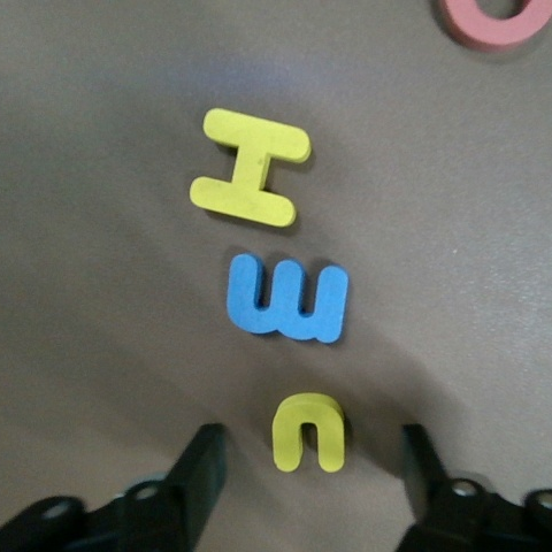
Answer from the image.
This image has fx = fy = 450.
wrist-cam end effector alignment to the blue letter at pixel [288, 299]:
left 6 mm / up 56 mm
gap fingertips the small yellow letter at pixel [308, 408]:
28 mm
